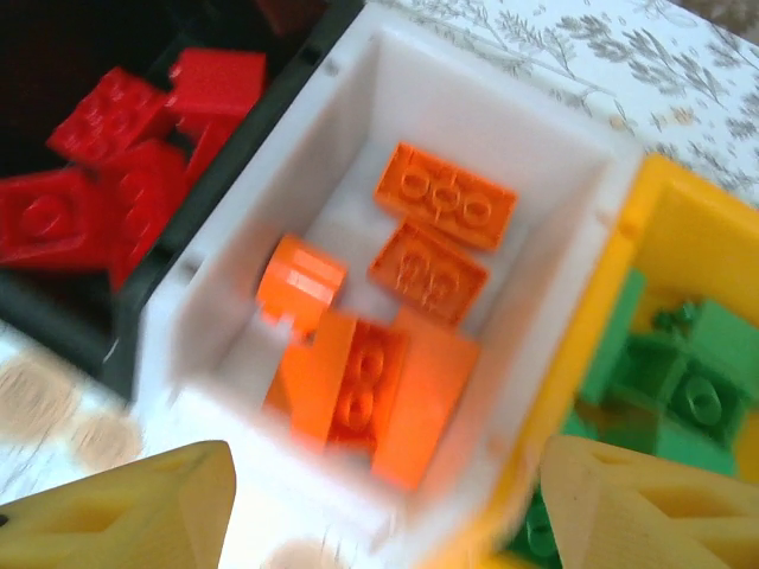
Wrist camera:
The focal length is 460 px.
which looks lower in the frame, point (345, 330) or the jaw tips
the jaw tips
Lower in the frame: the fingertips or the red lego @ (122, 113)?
the fingertips
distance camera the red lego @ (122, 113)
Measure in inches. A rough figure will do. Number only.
8
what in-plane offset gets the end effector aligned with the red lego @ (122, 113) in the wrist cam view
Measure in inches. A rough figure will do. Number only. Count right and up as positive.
-5, +2
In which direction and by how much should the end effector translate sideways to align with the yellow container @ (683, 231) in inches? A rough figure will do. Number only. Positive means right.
+5
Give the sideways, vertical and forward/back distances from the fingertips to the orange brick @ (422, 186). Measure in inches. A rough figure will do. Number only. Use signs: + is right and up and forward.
+1, +1, +6
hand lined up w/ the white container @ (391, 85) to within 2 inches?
no
